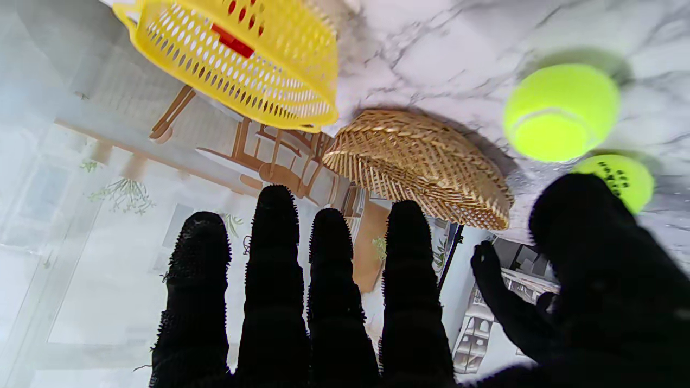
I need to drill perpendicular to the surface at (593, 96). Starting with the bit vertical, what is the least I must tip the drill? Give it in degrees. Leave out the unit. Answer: 80
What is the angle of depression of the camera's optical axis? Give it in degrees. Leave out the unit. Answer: 7
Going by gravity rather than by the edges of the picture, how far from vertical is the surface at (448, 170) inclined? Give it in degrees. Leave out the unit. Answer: 12
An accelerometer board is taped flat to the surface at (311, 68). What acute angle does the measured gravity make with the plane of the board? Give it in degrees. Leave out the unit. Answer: 23
